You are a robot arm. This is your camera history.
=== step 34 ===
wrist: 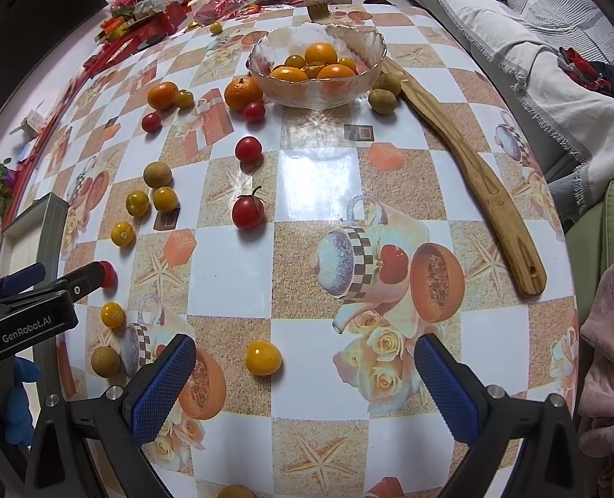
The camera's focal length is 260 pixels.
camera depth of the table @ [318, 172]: 193mm
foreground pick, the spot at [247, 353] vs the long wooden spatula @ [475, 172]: the spot at [247, 353]
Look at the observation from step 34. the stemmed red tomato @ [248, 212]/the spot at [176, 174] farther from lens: the spot at [176, 174]
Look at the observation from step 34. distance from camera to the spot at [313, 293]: 164mm
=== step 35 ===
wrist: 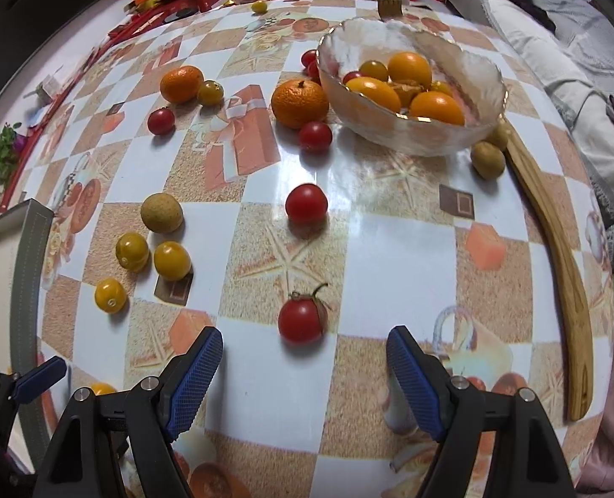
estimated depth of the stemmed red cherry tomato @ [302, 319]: 108mm
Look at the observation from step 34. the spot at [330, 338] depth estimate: 154mm
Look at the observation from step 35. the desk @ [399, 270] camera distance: 129mm
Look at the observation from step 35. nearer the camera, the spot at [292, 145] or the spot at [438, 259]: the spot at [438, 259]
